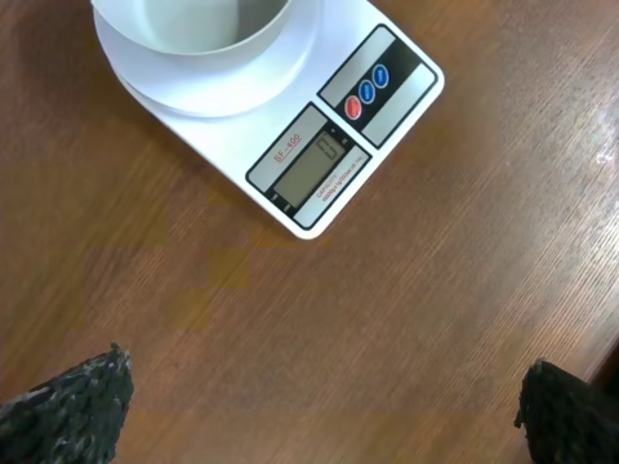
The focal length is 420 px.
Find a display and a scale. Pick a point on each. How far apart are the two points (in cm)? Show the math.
Display: pixel (323, 155), depth ≈ 28.1 cm
Scale: pixel (294, 117), depth ≈ 27.8 cm
Offset in the image plane ≈ 3.1 cm
Depth offset = 28.1 − 27.8 = 0.3 cm
Total distance = √(offset in the image plane² + depth offset²) = √(3.1² + 0.3²) = 3.1 cm
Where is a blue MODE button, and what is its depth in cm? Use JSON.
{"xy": [379, 71], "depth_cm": 28.4}
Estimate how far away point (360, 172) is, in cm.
28.4
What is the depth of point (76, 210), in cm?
29.1
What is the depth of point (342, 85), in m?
0.281
